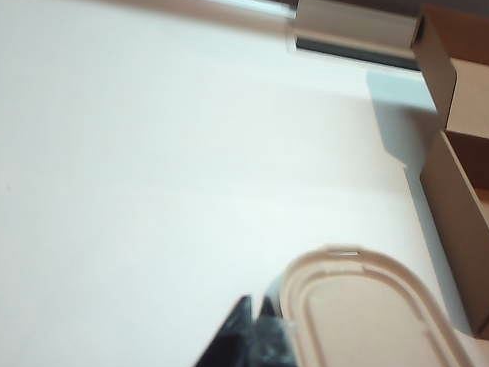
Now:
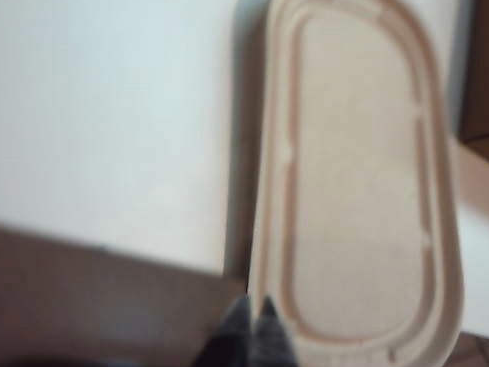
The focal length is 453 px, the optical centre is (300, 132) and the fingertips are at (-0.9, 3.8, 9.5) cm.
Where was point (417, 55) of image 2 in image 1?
[404, 284]
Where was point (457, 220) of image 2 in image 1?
out of view
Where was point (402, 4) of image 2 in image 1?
[374, 255]
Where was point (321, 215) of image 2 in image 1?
out of view
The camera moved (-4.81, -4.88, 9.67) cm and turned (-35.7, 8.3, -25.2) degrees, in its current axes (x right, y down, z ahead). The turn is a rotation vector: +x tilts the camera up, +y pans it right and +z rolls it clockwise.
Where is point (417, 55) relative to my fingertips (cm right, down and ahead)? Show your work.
In image 1: (404, 284)
Lens distortion: small
Corrected for the turn = (404, 284) rotated by (35.7, -8.3, 25.2) degrees = (325, 15)
Shift in x = 325 − 417 = -92 px
Pixels from centre = 325 − 300 = 25 px
Depth = (focal length × move right − pixels from centre × move ahead) ÷ shift = (453 × (-4.81) − 25 × 9.67) ÷ (-92) = (-2178.93 − 241.75) ÷ (-92) = -2420.68 ÷ (-92) = 26.3 cm
Right of the camera = (x − centre x) × depth ÷ focal length = (417 − 300) × 26.3 ÷ 453 = 6.8 cm
Down from the camera = (y − centre y) × depth ÷ focal length = (55 − 132) × 26.3 ÷ 453 = -4.5 cm
Offset = (right, down, depth) − fingertips = (6.8, -4.5, 26.3) − (-0.9, 3.8, 9.5) = (7.7, -8.3, 16.8) cm
Between the fingers? no
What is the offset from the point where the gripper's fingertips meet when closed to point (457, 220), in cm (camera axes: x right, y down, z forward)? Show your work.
In image 1: out of view, so can't triangulate
Depth by eye ≈ 24.4 cm
Right of the camera = (x − centre x) × depth ÷ focal length = (457 − 300) × 24.4 ÷ 453 = 8.5 cm
Down from the camera = (y − centre y) × depth ÷ focal length = (220 − 132) × 24.4 ÷ 453 = 4.7 cm
Offset = (right, down, depth) − fingertips = (8.5, 4.7, 24.4) − (-0.9, 3.8, 9.5) = (9.4, 0.9, 14.9) cm
Between the fingers? no
